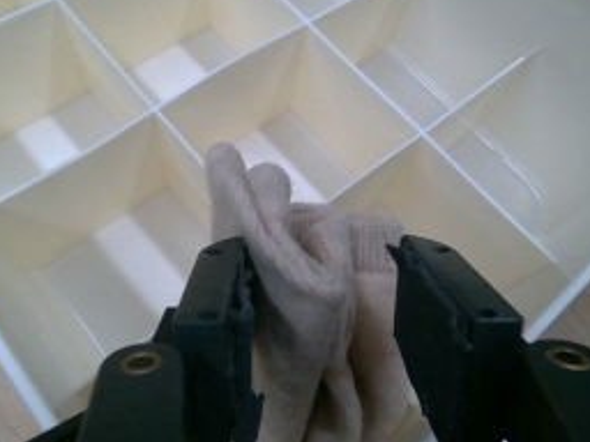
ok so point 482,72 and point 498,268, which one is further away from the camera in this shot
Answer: point 482,72
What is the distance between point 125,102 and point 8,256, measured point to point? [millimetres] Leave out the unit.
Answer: 66
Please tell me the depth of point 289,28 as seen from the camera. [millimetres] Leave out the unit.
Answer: 177
